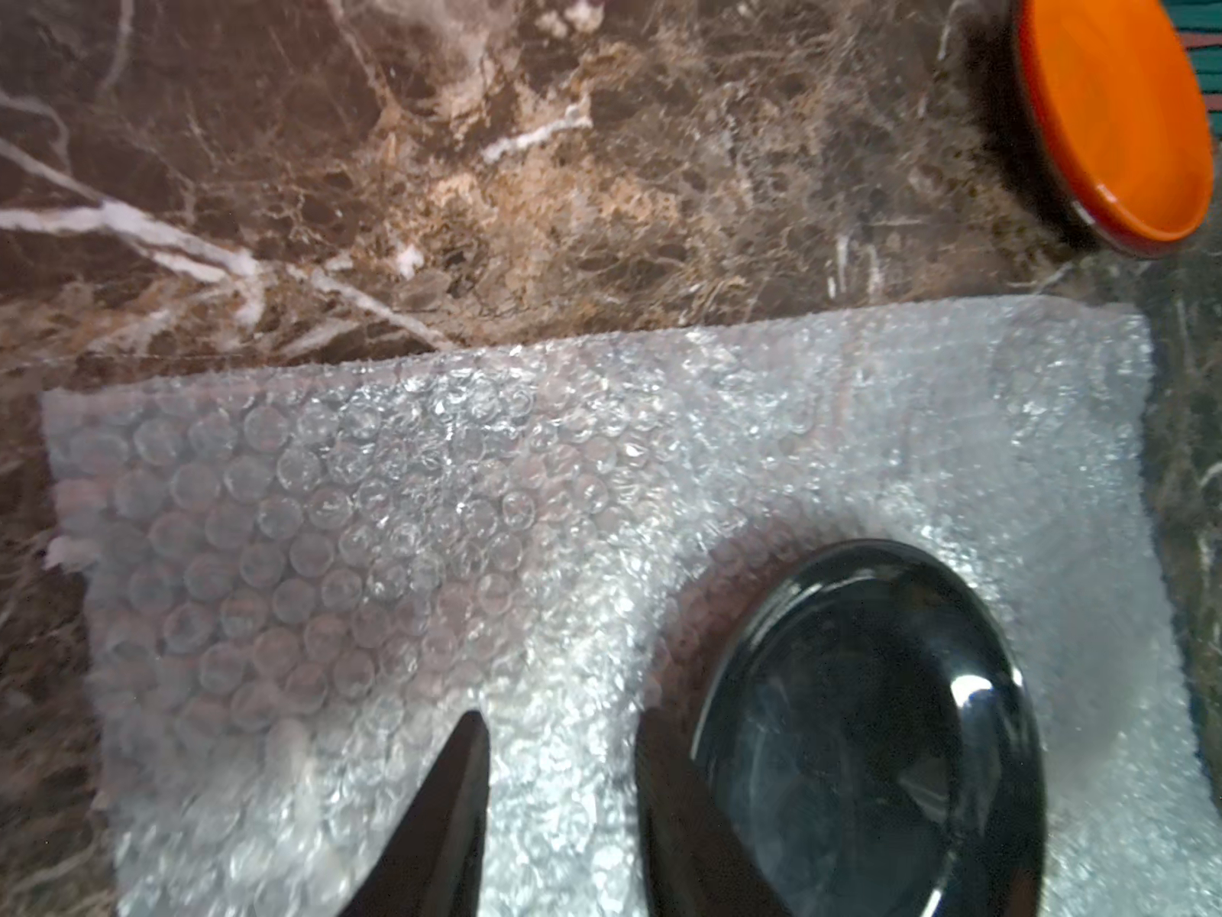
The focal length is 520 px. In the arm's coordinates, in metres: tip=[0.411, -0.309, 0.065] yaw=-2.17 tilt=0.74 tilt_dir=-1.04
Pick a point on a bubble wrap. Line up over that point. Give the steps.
Bubble wrap: at (400, 542)
Where the gripper would land: (495, 675)
Error right in the picture: about -0.026 m
Error up in the picture: about 0.033 m
Picture right, in the arm's axes = (cos(yaw), sin(yaw)) = (cos(-2.17), sin(-2.17)) = (-0.564, -0.826)
Picture up, in the arm's axes = (-sin(yaw), cos(yaw)) = (0.826, -0.564)
Move = error right * picture right + error up * picture up = -0.026 * (-0.564, -0.826) + 0.033 * (0.826, -0.564) = (0.042, 0.003) m
Target = tip + move = (0.411, -0.309) + (0.042, 0.003) = (0.453, -0.306) m
Length of the move = sqrt(0.042^2 + 0.003^2) = 0.042 m
Lined up before the move (within 0.02 m)? 0.042 >= 0.02, so no
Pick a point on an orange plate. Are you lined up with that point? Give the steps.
Orange plate: at (1108, 78)
Where the gripper would land: (495, 675)
Error right in the picture: about 0.334 m
Error up in the picture: about 0.266 m
Picture right, in the arm's axes = (cos(yaw), sin(yaw)) = (cos(-2.17), sin(-2.17)) = (-0.564, -0.826)
Picture up, in the arm's axes = (-sin(yaw), cos(yaw)) = (0.826, -0.564)
Move = error right * picture right + error up * picture up = 0.334 * (-0.564, -0.826) + 0.266 * (0.826, -0.564) = (0.031, -0.426) m
Target = tip + move = (0.411, -0.309) + (0.031, -0.426) = (0.442, -0.735) m
Length of the move = sqrt(0.031^2 + (-0.426)^2) = 0.427 m
Lined up (within 0.02 m)? 0.427 >= 0.02, so no
